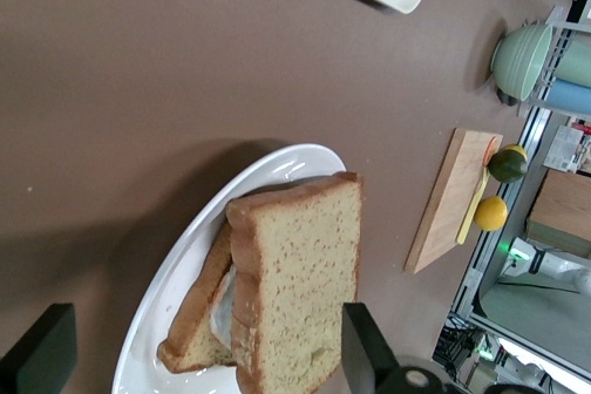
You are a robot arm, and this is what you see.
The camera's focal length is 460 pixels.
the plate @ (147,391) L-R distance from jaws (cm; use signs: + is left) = +4.2
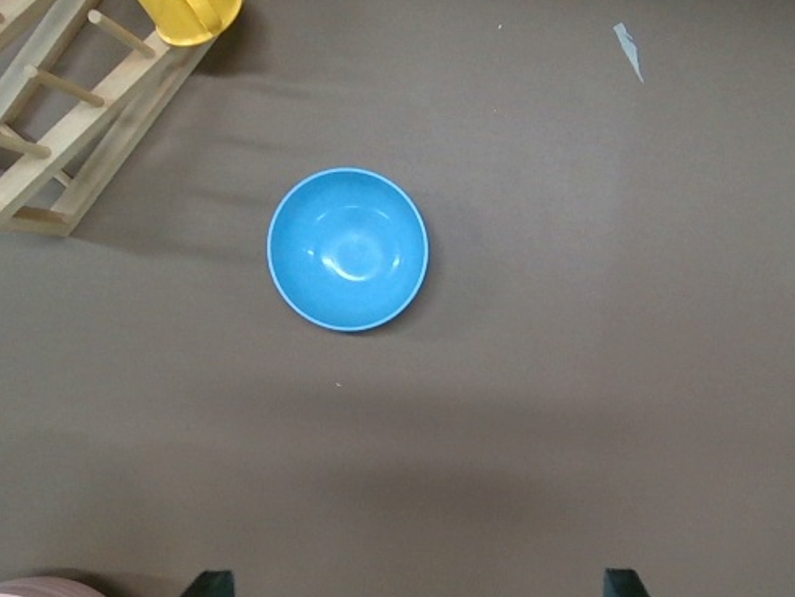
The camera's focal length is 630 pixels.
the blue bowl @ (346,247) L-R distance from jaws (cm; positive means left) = +9.2
